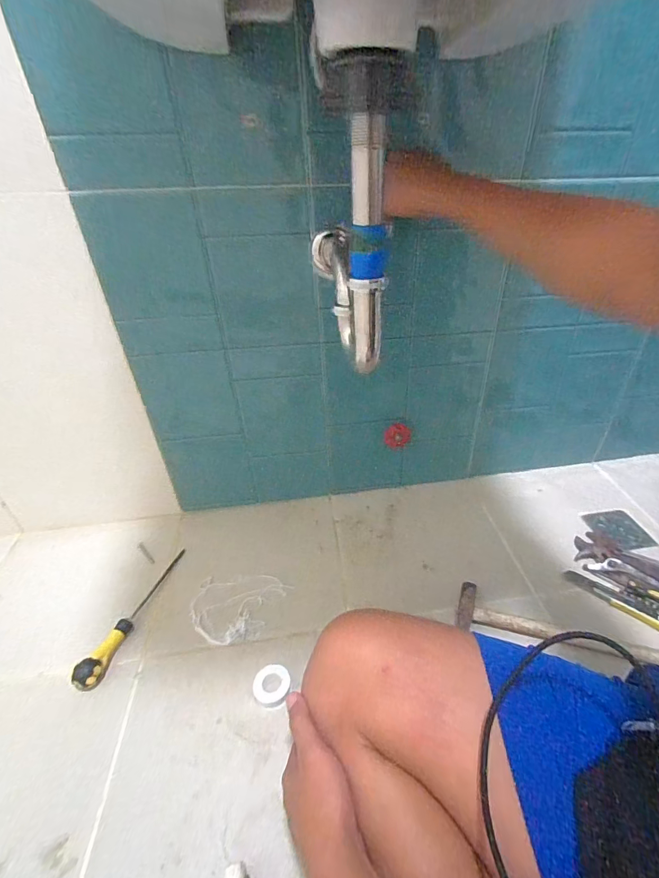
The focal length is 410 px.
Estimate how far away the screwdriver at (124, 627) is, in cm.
64.2
